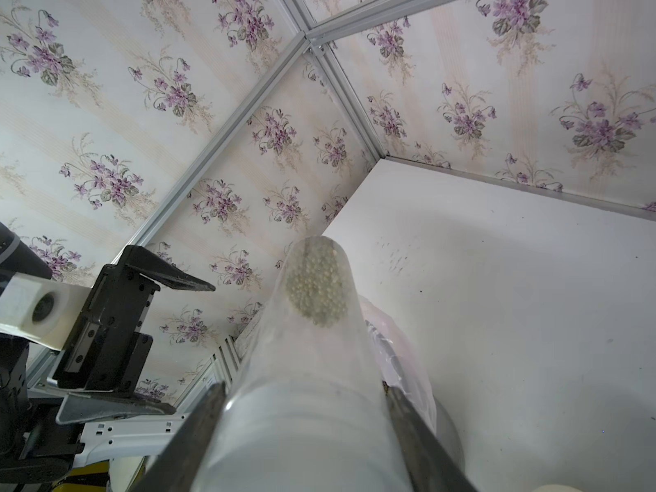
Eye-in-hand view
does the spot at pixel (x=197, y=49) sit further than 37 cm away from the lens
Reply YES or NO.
YES.
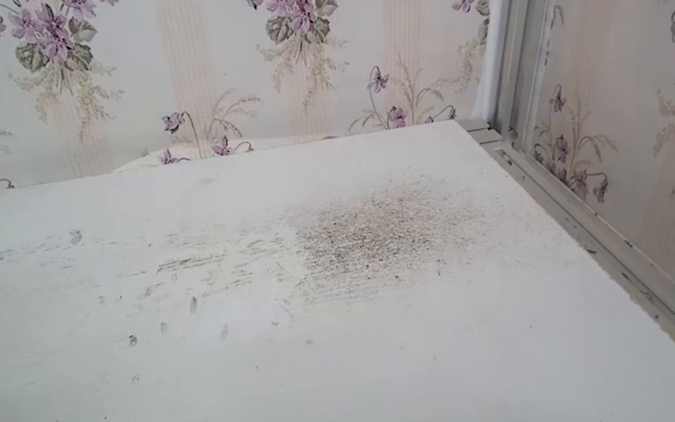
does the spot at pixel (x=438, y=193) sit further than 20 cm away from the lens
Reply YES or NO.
YES.
